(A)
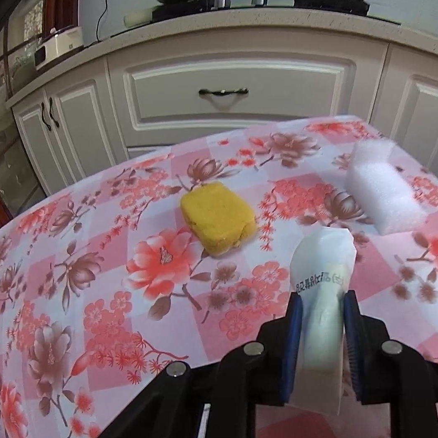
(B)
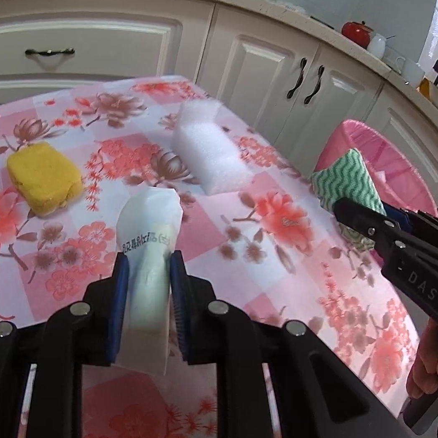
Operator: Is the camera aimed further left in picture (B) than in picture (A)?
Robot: No.
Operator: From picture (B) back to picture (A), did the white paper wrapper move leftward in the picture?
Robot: No.
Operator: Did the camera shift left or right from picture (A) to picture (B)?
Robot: Right.
